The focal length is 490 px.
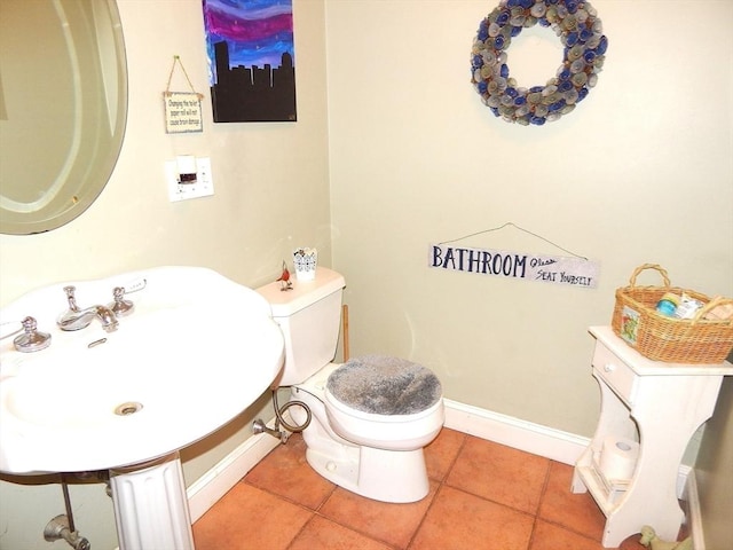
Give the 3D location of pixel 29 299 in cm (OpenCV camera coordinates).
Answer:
(-75, 6, 108)

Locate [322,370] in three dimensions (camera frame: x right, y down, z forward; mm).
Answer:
(-174, 378, 1920)

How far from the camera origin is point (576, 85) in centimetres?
153

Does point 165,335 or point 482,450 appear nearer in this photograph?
point 165,335

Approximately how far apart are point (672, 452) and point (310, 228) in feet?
4.93

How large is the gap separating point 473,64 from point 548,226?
0.63 metres

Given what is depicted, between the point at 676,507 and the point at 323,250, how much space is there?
158cm

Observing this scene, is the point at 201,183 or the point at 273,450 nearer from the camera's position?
the point at 201,183

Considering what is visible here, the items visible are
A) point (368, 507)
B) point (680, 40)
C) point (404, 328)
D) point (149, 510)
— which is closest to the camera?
point (149, 510)

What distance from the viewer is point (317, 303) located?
1.78 meters

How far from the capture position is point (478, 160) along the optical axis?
181 cm

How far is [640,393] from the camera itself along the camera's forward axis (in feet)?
4.71

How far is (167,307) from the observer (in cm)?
132

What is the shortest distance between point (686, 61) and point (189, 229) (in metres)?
1.59

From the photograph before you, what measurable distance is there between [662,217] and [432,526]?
1.30m

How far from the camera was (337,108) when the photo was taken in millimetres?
2023

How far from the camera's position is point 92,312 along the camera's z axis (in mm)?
1147

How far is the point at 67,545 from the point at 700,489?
1949 mm

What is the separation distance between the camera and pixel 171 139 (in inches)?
55.2

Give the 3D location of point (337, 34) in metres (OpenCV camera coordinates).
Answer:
(-0.12, -0.96, 1.94)

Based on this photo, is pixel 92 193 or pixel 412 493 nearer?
pixel 92 193

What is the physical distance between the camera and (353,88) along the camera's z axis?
1963mm

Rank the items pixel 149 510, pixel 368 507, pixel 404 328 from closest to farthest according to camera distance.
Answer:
pixel 149 510
pixel 368 507
pixel 404 328
